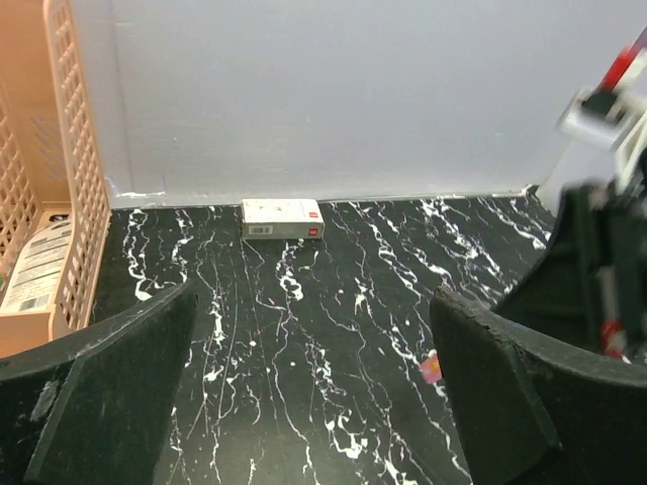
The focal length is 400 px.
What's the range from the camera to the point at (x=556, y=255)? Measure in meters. 0.245
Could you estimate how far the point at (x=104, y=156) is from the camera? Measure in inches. 21.6
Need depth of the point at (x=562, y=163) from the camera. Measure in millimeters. 787
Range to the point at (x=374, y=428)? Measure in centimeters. 37.6
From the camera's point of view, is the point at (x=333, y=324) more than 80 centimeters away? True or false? false
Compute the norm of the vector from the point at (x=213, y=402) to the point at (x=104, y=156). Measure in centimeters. 38.0
